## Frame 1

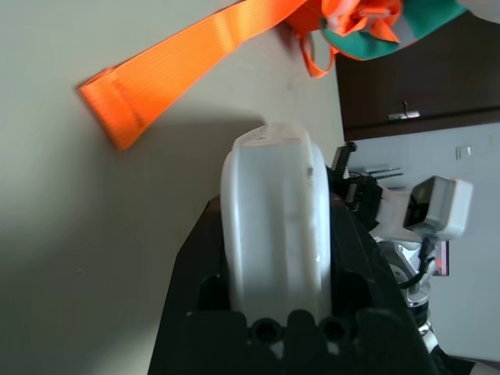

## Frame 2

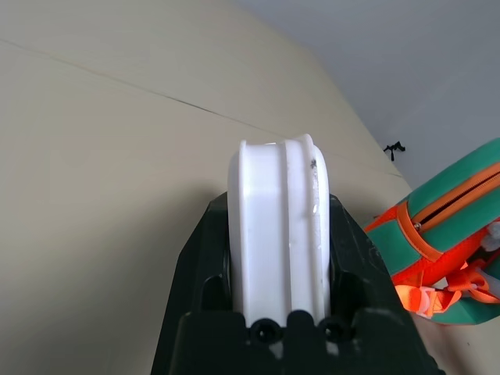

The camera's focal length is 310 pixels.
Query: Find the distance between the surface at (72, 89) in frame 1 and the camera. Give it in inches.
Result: 4.2 inches
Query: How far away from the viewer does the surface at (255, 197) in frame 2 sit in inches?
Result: 3.3 inches
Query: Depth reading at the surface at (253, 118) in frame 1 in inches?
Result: 10.1 inches
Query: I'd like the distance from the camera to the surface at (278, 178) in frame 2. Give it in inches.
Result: 3.4 inches
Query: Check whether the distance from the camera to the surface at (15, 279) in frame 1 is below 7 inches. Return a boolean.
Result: True
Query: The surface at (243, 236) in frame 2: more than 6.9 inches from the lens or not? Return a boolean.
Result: False
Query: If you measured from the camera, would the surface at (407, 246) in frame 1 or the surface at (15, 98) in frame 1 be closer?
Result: The surface at (15, 98) in frame 1
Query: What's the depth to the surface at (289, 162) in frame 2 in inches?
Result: 3.4 inches
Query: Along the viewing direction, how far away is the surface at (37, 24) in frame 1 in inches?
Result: 3.8 inches
